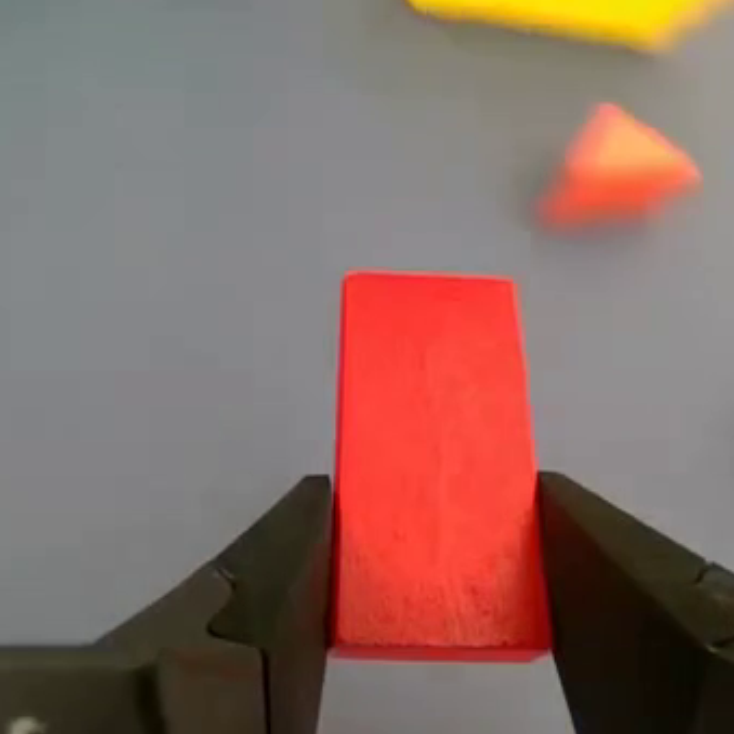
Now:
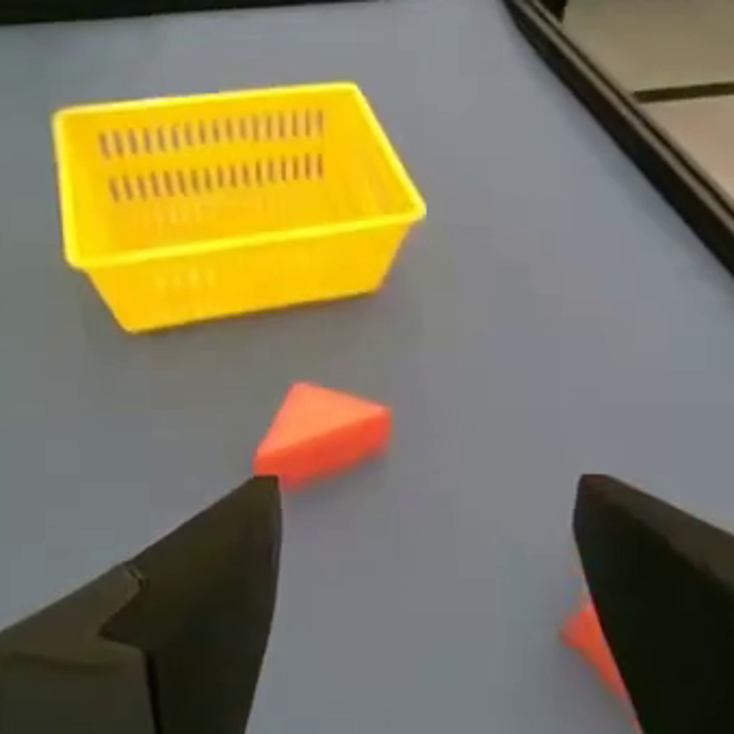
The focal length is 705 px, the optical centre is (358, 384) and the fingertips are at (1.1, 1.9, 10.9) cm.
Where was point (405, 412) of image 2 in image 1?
[705, 172]
